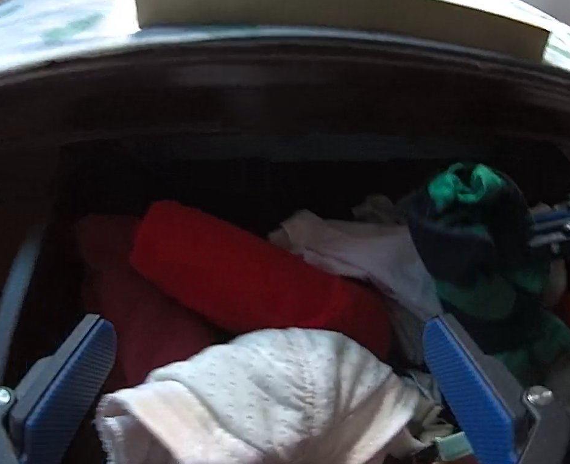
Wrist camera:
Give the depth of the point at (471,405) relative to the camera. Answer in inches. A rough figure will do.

3 in

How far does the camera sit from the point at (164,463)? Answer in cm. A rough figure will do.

11 cm

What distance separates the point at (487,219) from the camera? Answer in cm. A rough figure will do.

16 cm

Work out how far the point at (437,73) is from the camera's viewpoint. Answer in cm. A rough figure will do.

19 cm

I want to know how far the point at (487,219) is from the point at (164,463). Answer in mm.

173 mm

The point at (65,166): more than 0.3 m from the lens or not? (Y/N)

N

